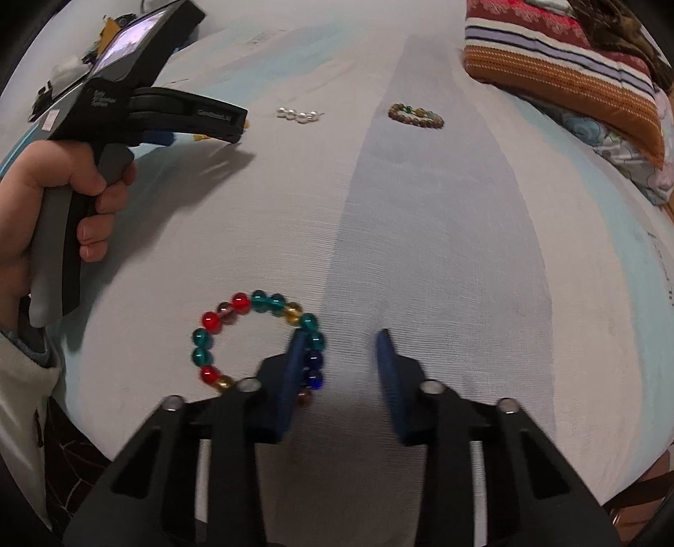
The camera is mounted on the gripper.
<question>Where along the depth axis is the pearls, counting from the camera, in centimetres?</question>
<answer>22.2 centimetres</answer>
